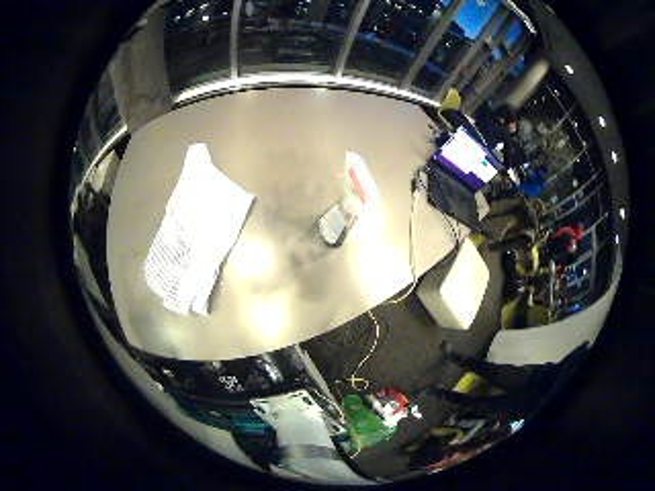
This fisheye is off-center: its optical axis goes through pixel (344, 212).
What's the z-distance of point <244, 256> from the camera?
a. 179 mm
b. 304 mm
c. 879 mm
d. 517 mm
b
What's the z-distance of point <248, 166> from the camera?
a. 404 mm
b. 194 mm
a
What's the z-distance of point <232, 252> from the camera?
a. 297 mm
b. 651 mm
a
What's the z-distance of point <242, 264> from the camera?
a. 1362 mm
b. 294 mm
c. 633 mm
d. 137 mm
b
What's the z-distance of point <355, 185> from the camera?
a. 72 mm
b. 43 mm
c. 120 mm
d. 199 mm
d
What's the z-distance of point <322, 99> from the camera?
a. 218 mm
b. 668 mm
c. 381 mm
b
